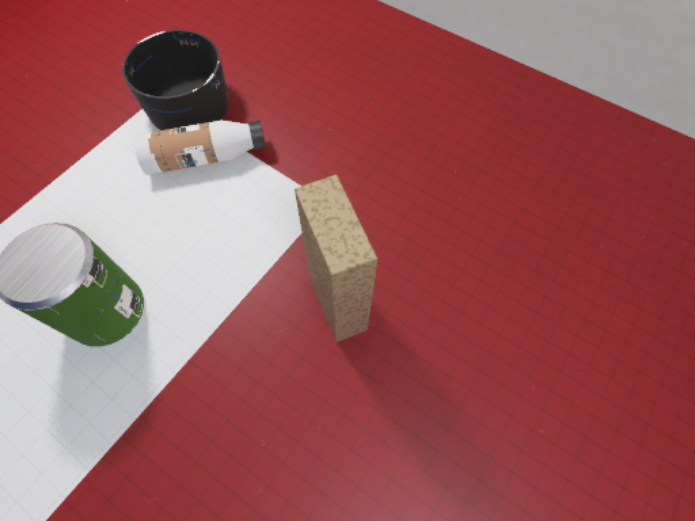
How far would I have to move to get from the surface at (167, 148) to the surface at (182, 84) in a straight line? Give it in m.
0.14

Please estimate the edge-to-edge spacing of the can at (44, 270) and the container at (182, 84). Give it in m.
0.18

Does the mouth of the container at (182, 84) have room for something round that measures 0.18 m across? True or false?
False

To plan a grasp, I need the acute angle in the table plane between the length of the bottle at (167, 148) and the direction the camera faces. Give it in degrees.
76

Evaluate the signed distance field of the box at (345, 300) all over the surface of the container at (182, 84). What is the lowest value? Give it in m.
0.23

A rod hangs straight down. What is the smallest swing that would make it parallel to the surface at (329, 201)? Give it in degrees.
90

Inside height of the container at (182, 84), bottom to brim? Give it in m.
0.06

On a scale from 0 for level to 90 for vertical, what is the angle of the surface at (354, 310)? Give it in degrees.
90

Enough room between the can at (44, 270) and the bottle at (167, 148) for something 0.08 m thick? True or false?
True

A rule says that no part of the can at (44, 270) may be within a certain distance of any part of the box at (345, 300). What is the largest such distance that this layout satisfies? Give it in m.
0.16

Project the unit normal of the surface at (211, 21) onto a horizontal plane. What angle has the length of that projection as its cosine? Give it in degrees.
90

